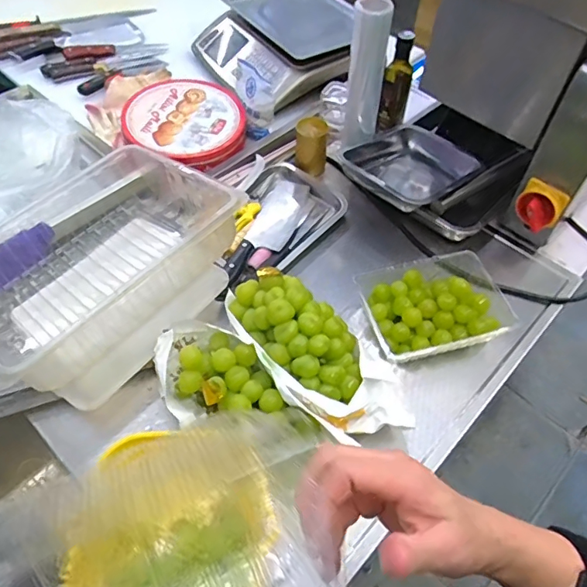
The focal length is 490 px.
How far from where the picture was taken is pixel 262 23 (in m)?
1.15

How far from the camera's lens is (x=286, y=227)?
857mm

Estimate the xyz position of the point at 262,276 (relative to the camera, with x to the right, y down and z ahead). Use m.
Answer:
(-0.042, -0.024, 0.672)

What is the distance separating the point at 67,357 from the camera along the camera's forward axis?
56.0cm

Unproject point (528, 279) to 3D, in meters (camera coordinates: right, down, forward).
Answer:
(0.414, -0.024, 0.871)

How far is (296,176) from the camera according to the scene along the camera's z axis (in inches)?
37.41

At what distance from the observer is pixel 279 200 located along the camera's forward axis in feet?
2.93

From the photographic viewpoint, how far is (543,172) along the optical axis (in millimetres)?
770

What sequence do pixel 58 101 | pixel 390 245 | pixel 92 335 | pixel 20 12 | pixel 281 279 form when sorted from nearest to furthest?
pixel 92 335 → pixel 281 279 → pixel 390 245 → pixel 58 101 → pixel 20 12

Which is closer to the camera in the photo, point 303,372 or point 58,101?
point 303,372

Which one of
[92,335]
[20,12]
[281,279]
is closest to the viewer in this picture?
[92,335]

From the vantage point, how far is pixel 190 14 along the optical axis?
1.33 metres

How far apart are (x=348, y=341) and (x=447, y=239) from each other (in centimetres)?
33.6

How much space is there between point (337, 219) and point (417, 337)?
0.971 feet

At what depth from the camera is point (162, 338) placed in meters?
0.67

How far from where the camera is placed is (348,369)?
0.62 metres

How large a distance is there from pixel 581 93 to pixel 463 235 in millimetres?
258

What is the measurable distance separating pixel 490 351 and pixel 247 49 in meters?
0.85

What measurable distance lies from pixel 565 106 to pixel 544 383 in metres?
1.17

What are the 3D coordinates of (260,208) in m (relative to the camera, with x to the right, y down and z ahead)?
(-0.059, -0.152, 0.885)

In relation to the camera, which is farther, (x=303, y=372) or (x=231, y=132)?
(x=231, y=132)

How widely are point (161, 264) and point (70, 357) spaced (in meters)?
0.15

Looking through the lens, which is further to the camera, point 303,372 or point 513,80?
point 513,80
